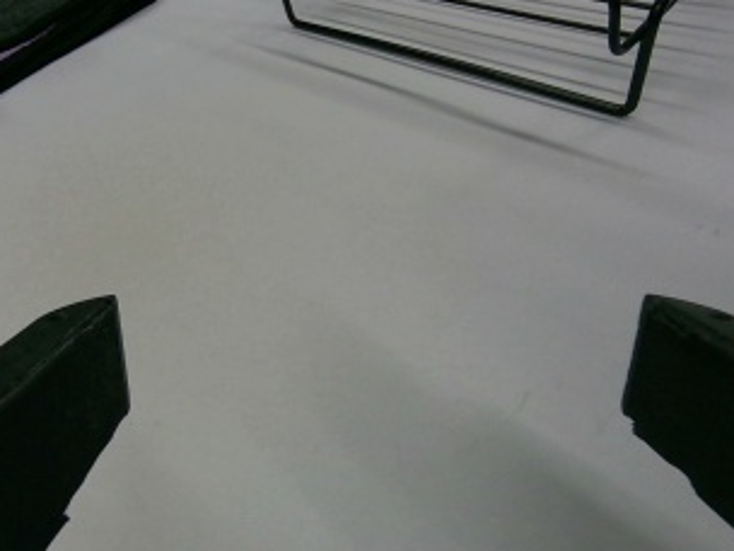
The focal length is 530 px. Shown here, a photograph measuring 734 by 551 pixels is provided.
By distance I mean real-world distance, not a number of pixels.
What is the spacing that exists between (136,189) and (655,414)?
218mm

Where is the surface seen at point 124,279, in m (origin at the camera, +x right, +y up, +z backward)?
(-0.094, -0.001, -0.197)

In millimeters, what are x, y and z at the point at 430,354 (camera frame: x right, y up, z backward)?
(18, -23, -155)

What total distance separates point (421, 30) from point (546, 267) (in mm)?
169

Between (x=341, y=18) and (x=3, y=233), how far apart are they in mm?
213

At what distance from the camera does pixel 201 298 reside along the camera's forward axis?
0.602 ft

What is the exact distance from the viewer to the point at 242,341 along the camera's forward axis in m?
0.168

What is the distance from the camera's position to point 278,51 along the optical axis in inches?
11.45

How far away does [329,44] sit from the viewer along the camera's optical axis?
0.285 m

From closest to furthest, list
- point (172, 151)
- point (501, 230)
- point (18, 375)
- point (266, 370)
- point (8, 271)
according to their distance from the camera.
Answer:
point (18, 375), point (266, 370), point (501, 230), point (8, 271), point (172, 151)

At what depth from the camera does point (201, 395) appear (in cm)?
15.8

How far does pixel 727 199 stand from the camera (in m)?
0.173

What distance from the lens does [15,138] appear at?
28.6 centimetres

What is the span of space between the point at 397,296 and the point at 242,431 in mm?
63

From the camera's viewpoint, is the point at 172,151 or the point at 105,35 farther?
the point at 105,35

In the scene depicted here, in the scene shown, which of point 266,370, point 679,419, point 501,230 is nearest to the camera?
point 679,419

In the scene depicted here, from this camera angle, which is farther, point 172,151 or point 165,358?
point 172,151

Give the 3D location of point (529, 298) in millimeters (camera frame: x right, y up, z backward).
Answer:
(48, -7, -161)

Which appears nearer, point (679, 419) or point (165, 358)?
point (679, 419)

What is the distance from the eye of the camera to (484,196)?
191 mm

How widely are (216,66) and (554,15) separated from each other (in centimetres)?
18.0

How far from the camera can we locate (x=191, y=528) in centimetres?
13.3

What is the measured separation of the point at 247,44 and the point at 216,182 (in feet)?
0.411
